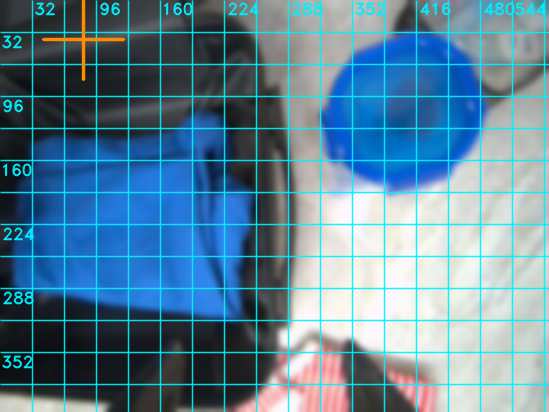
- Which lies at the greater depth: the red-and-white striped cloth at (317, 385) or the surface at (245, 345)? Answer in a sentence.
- In terms of distance to the camera, between the red-and-white striped cloth at (317, 385) and the surface at (245, 345) the larger belongs to the red-and-white striped cloth at (317, 385).
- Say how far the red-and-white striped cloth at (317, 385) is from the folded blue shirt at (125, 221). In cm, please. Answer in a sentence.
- A straight line from the red-and-white striped cloth at (317, 385) to the folded blue shirt at (125, 221) would be 29.2 cm long.
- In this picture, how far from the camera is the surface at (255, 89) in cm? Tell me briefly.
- The depth of the surface at (255, 89) is 23.4 cm.
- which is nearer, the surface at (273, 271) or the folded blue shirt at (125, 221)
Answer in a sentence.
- Out of the surface at (273, 271) and the folded blue shirt at (125, 221), closest to the camera is the surface at (273, 271).
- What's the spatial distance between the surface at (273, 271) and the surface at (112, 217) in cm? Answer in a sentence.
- The vector from the surface at (273, 271) to the surface at (112, 217) has a length of 20.4 cm.
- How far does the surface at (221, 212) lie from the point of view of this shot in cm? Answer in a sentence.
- Judging by eye, the surface at (221, 212) is 21.5 cm from the camera.
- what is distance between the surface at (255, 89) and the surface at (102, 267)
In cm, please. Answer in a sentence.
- The real-world distance between the surface at (255, 89) and the surface at (102, 267) is approximately 25.4 cm.
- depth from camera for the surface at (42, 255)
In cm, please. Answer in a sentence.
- Measured from the camera, the surface at (42, 255) is 25.5 cm away.
